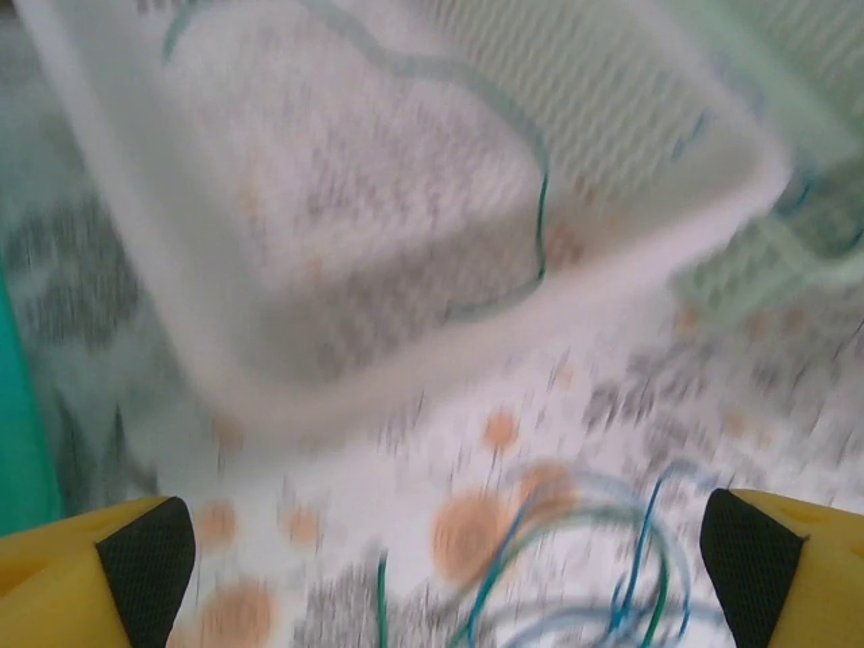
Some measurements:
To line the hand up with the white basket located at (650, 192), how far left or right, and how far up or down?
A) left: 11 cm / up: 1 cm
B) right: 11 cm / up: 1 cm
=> B
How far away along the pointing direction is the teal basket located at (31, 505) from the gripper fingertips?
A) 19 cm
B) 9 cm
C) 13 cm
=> B
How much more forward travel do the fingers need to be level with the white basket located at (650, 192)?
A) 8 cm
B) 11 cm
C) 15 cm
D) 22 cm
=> D
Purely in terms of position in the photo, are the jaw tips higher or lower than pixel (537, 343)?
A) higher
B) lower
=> B
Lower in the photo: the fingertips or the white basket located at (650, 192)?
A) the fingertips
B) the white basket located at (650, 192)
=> A
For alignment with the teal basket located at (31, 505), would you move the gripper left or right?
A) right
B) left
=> B
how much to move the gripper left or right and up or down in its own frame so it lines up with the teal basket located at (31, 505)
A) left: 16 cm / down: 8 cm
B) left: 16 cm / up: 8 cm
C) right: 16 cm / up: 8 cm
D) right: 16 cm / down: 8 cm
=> A
